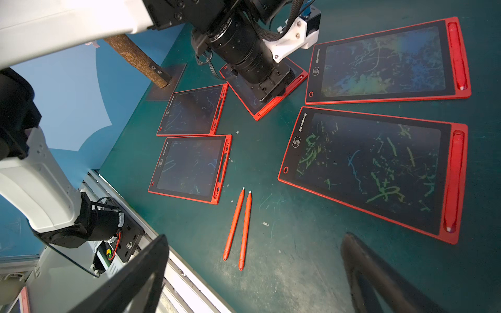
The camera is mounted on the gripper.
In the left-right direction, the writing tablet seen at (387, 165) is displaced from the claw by 19.5 centimeters to the right.
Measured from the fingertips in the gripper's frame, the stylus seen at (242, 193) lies 1.7 centimeters to the left, 13.8 centimeters down and 20.1 centimeters forward.
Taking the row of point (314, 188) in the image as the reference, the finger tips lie below it.
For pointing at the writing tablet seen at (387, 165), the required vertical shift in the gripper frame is down.
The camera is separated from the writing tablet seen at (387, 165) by 25.3 centimeters.
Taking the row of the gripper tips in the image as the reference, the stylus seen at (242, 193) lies above it.
